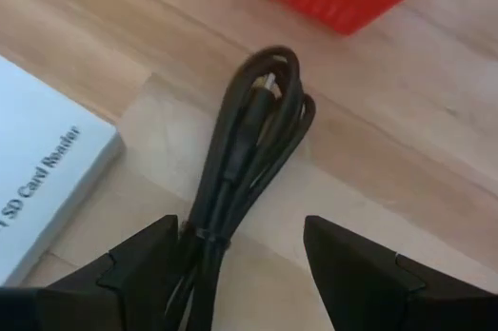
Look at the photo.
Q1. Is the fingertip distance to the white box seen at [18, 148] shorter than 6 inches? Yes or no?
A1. yes

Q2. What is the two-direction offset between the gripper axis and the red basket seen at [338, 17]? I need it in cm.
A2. Shift 5 centimetres right and 7 centimetres up.

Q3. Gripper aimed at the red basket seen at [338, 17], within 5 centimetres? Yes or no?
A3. no

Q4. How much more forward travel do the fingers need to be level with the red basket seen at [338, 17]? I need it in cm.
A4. Roughly 7 centimetres ahead of the tips.

